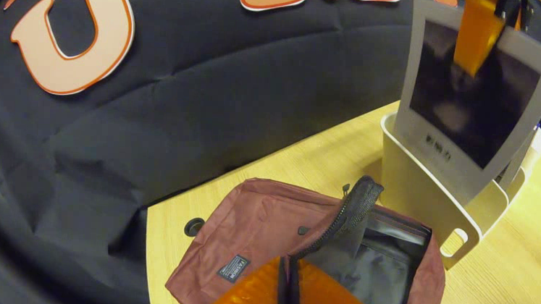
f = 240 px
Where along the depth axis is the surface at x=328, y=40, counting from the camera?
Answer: 41.1cm.
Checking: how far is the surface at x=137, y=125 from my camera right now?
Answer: 39.2cm.
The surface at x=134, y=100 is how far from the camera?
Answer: 36.1cm.
